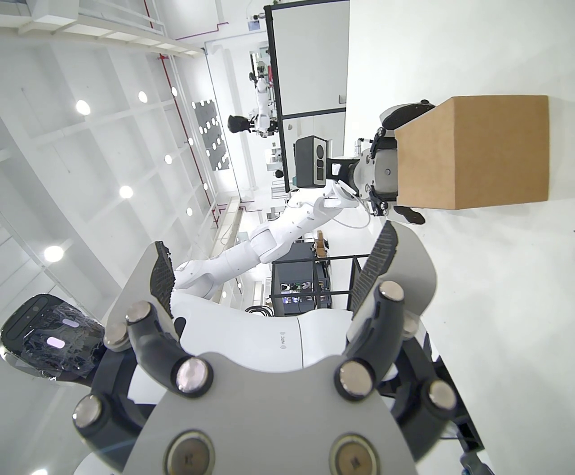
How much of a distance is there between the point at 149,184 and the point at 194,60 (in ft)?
12.713

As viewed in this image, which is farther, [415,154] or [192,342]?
[192,342]

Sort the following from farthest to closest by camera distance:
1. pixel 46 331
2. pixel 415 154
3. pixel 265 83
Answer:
pixel 265 83 > pixel 46 331 > pixel 415 154

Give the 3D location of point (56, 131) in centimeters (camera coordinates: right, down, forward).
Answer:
(-322.1, -147.7, 294.8)

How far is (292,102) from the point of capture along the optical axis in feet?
2.768

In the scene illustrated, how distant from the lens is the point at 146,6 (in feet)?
15.065

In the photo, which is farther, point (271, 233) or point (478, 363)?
point (271, 233)

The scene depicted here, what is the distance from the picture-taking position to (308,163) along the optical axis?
10.95 inches

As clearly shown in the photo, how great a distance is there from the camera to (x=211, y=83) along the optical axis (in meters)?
6.001

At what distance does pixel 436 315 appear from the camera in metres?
0.297

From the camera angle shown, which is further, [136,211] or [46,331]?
[136,211]

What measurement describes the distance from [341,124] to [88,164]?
435.5 centimetres

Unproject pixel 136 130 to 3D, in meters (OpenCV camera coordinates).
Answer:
(-3.032, -2.196, 4.544)

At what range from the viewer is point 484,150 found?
0.468 ft

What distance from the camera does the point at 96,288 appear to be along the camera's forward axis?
142.38 inches

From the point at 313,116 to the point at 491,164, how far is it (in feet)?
2.761

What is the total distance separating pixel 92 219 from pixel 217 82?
16.119ft

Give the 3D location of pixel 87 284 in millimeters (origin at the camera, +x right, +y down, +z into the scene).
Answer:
(-3135, 874, 3476)

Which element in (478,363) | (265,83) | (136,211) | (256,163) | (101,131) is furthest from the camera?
(256,163)

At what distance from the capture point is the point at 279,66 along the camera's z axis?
779 millimetres

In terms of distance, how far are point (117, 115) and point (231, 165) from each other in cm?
314.1

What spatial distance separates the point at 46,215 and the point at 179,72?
5359 millimetres

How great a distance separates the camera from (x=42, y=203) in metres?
2.805
